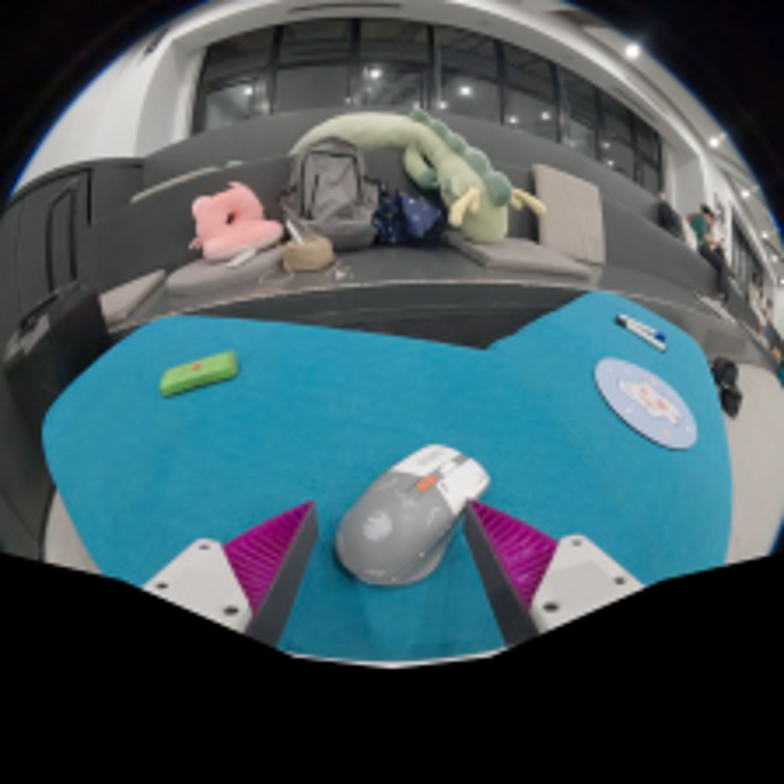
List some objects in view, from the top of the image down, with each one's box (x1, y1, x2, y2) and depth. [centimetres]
green dinosaur plush toy: [290, 108, 546, 242], 80.1 cm
gray backpack: [280, 136, 378, 252], 84.7 cm
beige seat cushion: [532, 164, 606, 266], 112.0 cm
pink plush pillow: [189, 182, 284, 262], 87.4 cm
dark blue bag: [374, 186, 444, 245], 95.8 cm
beige seat cushion: [444, 231, 592, 276], 91.6 cm
tan woven hat: [284, 234, 336, 273], 75.9 cm
beige seat cushion: [164, 245, 284, 294], 68.0 cm
blue and white marker: [616, 315, 665, 350], 51.5 cm
green box: [161, 350, 238, 396], 33.2 cm
gray computer mouse: [336, 444, 490, 584], 14.8 cm

